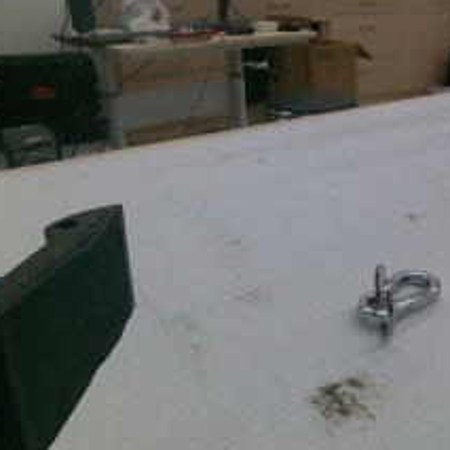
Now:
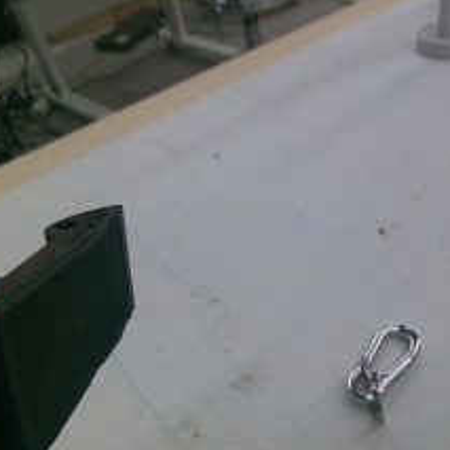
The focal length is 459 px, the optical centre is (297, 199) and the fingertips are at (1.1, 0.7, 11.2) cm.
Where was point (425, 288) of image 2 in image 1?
out of view
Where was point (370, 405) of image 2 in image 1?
[380, 327]
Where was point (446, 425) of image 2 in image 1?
out of view
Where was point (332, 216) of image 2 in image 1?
[363, 204]
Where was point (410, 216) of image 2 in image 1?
[441, 211]
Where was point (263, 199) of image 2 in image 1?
[298, 188]
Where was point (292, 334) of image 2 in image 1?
[307, 271]
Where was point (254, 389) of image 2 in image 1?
[259, 303]
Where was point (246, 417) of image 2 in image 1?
[245, 321]
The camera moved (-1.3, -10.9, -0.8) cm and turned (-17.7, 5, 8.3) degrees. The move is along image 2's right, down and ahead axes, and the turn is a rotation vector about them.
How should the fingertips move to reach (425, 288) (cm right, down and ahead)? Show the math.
Match in image 1: out of view, so can't triangulate
Depth by eye: about 26.1 cm
Right of the camera = (x - centre x) * depth / focal length = (425 - 297) * 26.1 / 459 = 7.3 cm
Down from the camera = (y - centre y) * depth / focal length = (288 - 199) * 26.1 / 459 = 5.1 cm
From the fingertips = (right, down, depth) - fingertips = (7.3, 5.1, 26.1) - (1.1, 0.7, 11.2) = (6.2, 4.4, 14.9) cm
Between the fingers? no
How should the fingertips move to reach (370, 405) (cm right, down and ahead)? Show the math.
Match in image 1: (380, 327)
Lens distortion: small
With the camera's turn undone = (380, 327) rotated by (17.7, -5, -8.3) degrees = (344, 172)
Shift in y = 172 - 405 = -233 px
Pixels from centre = 172 - 199 = -27 px
Depth = (focal length * move down - pixels from centre * move ahead) / shift = (459 * (-10.9) - (-27) * (-0.8)) / (-233) = (-5003.1 - 21.6) / (-233) = -5024.7 / (-233) = 21.6 cm
Right of the camera = (x - centre x) * depth / focal length = (370 - 297) * 21.6 / 459 = 3.4 cm
Down from the camera = (y - centre y) * depth / focal length = (405 - 199) * 21.6 / 459 = 9.7 cm
From the fingertips = (right, down, depth) - fingertips = (3.4, 9.7, 21.6) - (1.1, 0.7, 11.2) = (2.3, 9.0, 10.4) cm
Between the fingers? no
